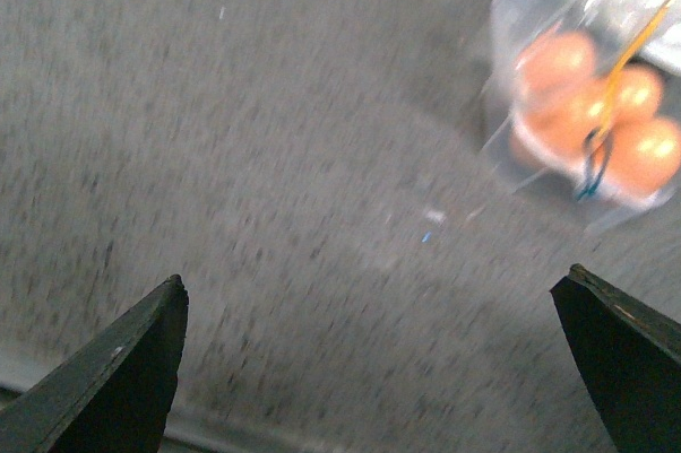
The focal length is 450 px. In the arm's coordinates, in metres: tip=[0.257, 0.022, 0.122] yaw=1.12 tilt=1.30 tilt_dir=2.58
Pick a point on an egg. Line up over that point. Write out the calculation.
Egg: pixel (648, 149)
Going straight down, the gripper lands at: (280, 382)
Gap right in the image: about 0.158 m
Gap up in the image: about 0.111 m
Image right, in the arm's axes = (cos(yaw), sin(yaw)) = (cos(1.12), sin(1.12)) = (0.436, 0.900)
Image up, in the arm's axes = (-sin(yaw), cos(yaw)) = (-0.900, 0.436)
Move = gap right * image right + gap up * image up = 0.158 * (0.436, 0.900) + 0.111 * (-0.900, 0.436) = (-0.031, 0.191) m
Target = tip + move = (0.257, 0.022) + (-0.031, 0.191) = (0.226, 0.213) m
Distance to move = sqrt((-0.031)^2 + 0.191^2) = 0.193 m
Already lined up (within 0.02 m)? 0.193 >= 0.02, so no
